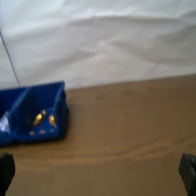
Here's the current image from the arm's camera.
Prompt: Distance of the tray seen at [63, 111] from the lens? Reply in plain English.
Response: The range from the camera to the tray seen at [63, 111] is 429 millimeters.

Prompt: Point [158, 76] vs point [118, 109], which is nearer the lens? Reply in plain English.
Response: Comparing point [158, 76] and point [118, 109], the smaller distance from the camera belongs to point [118, 109].

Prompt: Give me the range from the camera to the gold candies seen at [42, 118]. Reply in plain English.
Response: The estimated depth of the gold candies seen at [42, 118] from the camera is 476 millimeters.

